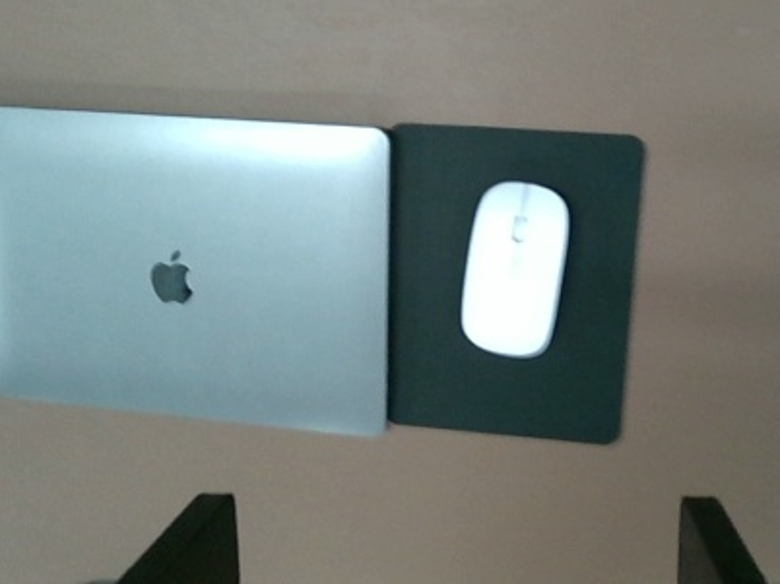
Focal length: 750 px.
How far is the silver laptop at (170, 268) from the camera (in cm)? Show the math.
Physical size ≈ 21.2 cm
Endpoints: (162, 413), (179, 116)
Size in pixels = √((179 − 162)² + (413 − 116)²) = 297 px
Distance = focal length × physical size / size in pixels = 750 × 21.2 / 297 = 53.5 cm
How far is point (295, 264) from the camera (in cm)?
49.7
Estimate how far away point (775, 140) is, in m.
0.457
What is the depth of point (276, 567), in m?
0.562
